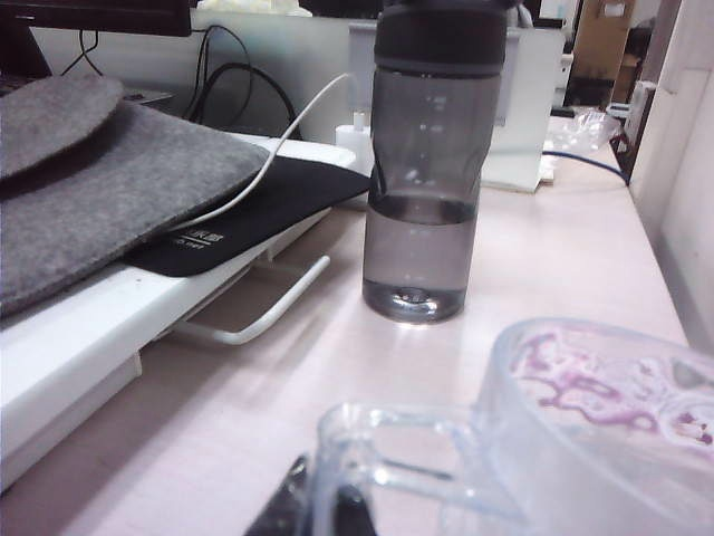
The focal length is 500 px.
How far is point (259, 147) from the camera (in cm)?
34.9
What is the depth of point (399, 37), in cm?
25.2
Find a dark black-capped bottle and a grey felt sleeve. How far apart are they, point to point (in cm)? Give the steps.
Dark black-capped bottle: pixel (424, 168), depth ≈ 27.9 cm
Grey felt sleeve: pixel (102, 180), depth ≈ 29.6 cm
Offset in the image plane ≈ 18.5 cm
Depth offset = 29.6 - 27.9 = 1.7 cm
Distance = √(offset in the image plane² + depth offset²) = √(18.5² + 1.7²) = 18.6 cm
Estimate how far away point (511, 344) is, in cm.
27.6
